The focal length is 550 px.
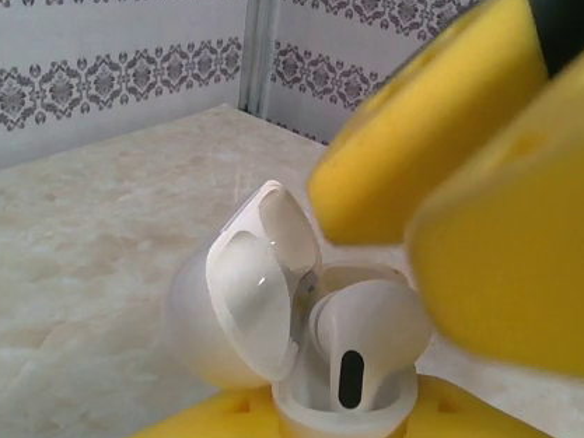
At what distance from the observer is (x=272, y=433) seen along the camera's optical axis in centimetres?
7.1

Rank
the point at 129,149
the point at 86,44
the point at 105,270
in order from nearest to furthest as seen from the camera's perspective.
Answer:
1. the point at 105,270
2. the point at 86,44
3. the point at 129,149

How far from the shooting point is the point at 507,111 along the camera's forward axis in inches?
4.22

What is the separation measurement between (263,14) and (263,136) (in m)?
0.211

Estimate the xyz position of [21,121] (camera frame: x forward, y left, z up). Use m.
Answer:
(0.645, 0.305, 0.111)

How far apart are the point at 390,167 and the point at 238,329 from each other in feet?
0.154

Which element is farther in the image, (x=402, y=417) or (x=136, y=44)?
(x=136, y=44)

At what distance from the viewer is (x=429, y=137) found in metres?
0.104

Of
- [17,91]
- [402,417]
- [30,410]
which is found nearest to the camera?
[402,417]

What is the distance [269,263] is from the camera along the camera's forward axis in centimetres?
9.5

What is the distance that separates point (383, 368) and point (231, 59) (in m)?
0.863

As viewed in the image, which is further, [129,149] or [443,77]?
[129,149]

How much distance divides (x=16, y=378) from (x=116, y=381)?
2.59 inches

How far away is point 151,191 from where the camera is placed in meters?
0.635

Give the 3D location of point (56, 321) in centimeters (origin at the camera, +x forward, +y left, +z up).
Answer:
(44.4, 18.2, -7.9)

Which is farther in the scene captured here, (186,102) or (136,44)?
(186,102)

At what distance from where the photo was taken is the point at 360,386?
0.257ft

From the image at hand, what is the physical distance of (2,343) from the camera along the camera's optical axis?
0.417m

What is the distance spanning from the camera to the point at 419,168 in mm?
105

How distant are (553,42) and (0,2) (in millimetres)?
613

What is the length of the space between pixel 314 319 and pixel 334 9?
2.639 ft

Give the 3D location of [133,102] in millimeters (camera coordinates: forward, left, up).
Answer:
(765, 214, 158)

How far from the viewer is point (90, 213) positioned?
57.8 centimetres
